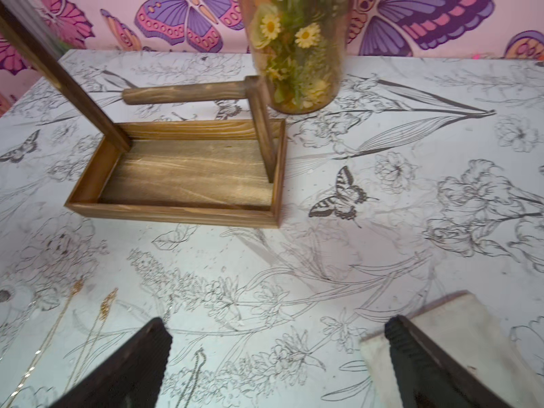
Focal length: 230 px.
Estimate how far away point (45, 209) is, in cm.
37.1
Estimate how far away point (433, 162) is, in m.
0.32
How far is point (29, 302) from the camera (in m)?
0.30
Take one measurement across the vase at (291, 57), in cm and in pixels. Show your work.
Physical span: about 13.4 cm
Opposite edges: (252, 57), (343, 57)
Span in pixels = 343 - 252 = 91 px
